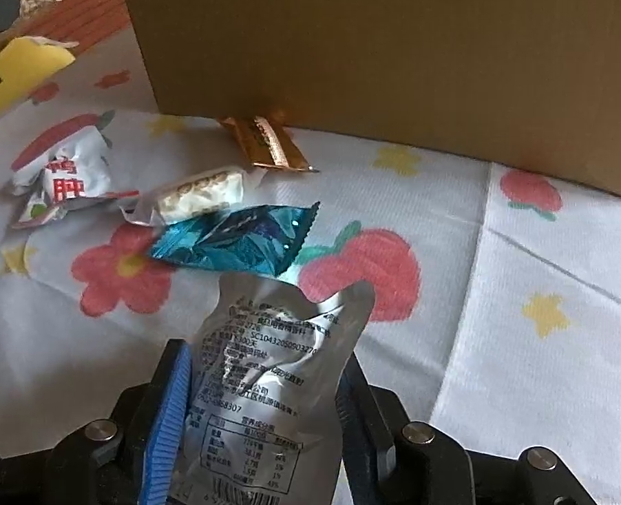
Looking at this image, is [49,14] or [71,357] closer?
[71,357]

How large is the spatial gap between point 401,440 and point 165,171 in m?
0.18

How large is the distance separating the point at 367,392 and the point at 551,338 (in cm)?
8.9

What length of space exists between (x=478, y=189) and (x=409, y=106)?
5.3 centimetres

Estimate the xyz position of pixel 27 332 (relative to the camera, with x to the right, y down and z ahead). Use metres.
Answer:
(-0.117, 0.035, 0.147)

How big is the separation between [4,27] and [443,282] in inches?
7.19

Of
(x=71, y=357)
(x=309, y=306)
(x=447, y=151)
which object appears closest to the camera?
(x=309, y=306)

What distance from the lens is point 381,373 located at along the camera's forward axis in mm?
135

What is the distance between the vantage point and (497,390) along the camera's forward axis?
128 millimetres

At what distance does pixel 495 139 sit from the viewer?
0.637ft

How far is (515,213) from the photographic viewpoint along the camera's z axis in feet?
0.60

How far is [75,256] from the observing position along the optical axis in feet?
0.57

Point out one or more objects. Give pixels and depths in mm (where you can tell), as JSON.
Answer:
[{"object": "silver pouch", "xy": [261, 404], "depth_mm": 99}, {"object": "see-through wrapped bar", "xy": [199, 197]}, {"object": "gold wrapper", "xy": [268, 143], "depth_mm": 199}, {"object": "flowery cloth", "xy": [509, 307], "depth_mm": 149}, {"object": "shiny blue wrapper", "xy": [235, 238], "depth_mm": 159}]

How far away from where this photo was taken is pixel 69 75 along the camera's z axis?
0.33 meters

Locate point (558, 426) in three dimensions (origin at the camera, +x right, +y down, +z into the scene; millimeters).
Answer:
(85, 58, 117)

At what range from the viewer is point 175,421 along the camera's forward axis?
0.09m

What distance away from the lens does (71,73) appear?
32.7cm

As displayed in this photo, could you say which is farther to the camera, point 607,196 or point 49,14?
point 49,14
